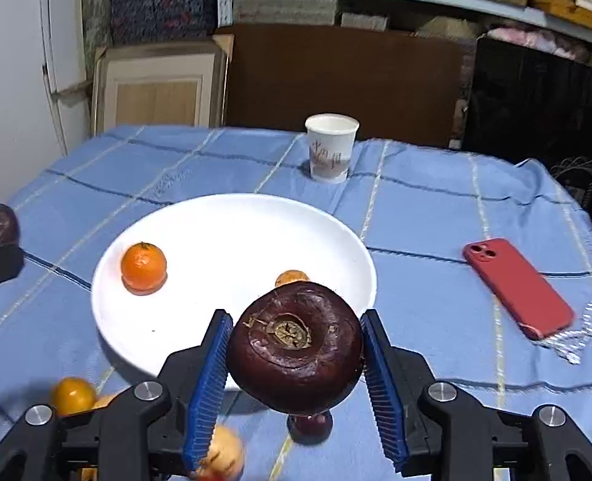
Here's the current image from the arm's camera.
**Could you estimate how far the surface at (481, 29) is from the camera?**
108.6 centimeters

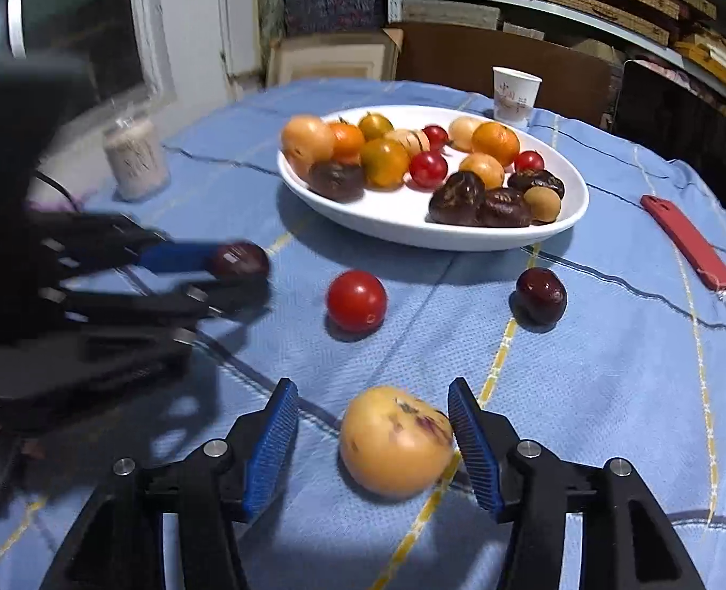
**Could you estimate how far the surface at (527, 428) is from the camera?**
12.7 centimeters

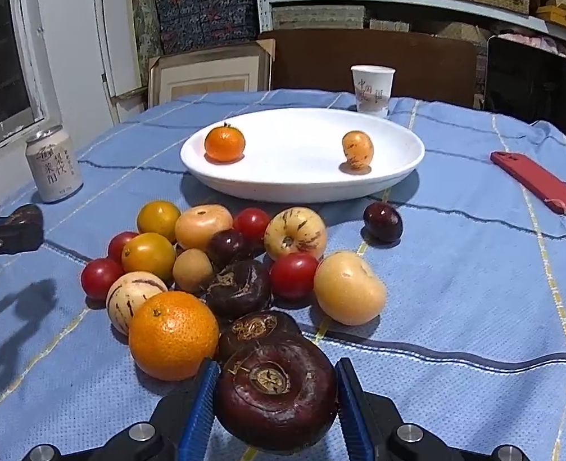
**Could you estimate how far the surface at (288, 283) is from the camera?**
20.1 centimeters

